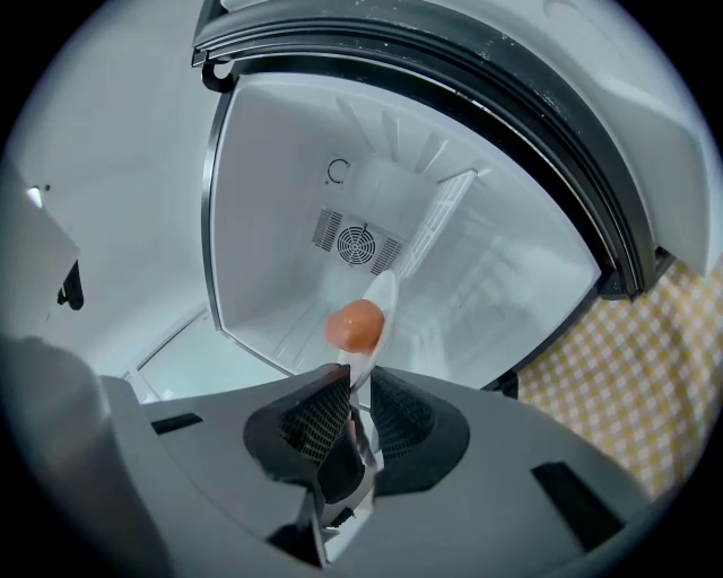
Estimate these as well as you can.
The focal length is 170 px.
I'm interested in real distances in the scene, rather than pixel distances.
what is distance between point (250, 350) and point (275, 142)
Roughly is fine.
332 mm
If you measured straight from point (493, 348) to point (467, 202) with a ruler, what would you get? Roughly is fine.
241 mm
Range to point (275, 142)? Roughly is fine.
165 mm
Which is further into the scene, point (250, 350) or point (493, 348)?
point (250, 350)
Pick the nearer of point (259, 283) and point (467, 202).
point (467, 202)
